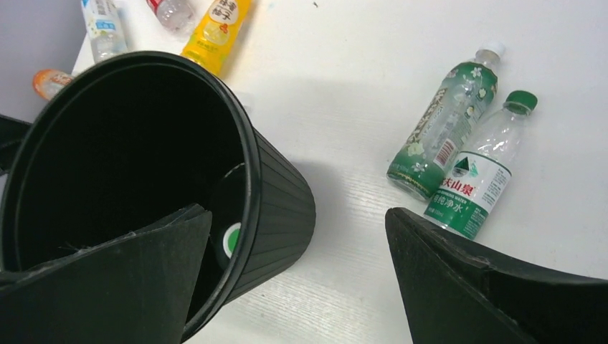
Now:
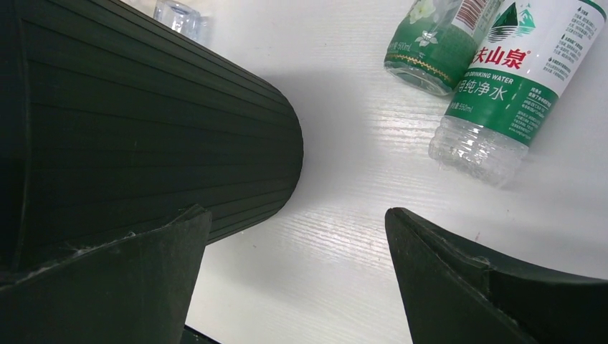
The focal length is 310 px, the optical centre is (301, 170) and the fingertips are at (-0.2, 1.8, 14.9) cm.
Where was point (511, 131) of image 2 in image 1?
[464, 231]
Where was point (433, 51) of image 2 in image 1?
[421, 175]
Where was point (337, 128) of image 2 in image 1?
[343, 209]
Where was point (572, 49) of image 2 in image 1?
[496, 190]
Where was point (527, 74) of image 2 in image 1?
[473, 200]
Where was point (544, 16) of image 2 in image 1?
[481, 168]
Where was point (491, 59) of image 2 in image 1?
[454, 186]
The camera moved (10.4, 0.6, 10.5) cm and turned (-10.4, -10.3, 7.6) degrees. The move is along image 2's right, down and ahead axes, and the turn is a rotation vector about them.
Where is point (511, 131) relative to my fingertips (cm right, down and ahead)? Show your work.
In image 1: (464, 231)
Lens distortion: small
With the camera's turn undone = (464, 231) rotated by (10.4, 10.3, -7.6) degrees = (544, 150)
Parallax in x = 544 - 511 = 33 px
Pixels from centre = 544 - 301 = 243 px
Depth = (focal length * move right - pixels from centre * move ahead) / parallax = (310 * 10.4 - 243 * 10.5) / 33 = (3224 - 2551.5) / 33 = 672.5 / 33 = 20.4 cm
Right of the camera ~ 14.0 cm
Down from the camera ~ -2.6 cm
Offset = (right, down, depth) - fingertips = (14.0, -2.6, 20.4) - (-0.2, 1.8, 14.9) = (14.2, -4.4, 5.5) cm
Is that point where the fingertips would close? no
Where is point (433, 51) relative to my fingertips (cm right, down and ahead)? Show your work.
In image 1: (421, 175)
Lens distortion: small
With the camera's turn undone = (421, 175) rotated by (10.4, 10.3, -7.6) degrees = (489, 94)
Parallax in x = 489 - 433 = 56 px
Pixels from centre = 489 - 301 = 188 px
Depth = (focal length * move right - pixels from centre * move ahead) / parallax = (310 * 10.4 - 188 * 10.5) / 56 = (3224 - 1974) / 56 = 1250 / 56 = 22.3 cm
Right of the camera ~ 9.6 cm
Down from the camera ~ -8.7 cm
Offset = (right, down, depth) - fingertips = (9.6, -8.7, 22.3) - (-0.2, 1.8, 14.9) = (9.8, -10.5, 7.4) cm
Is that point where the fingertips would close? no
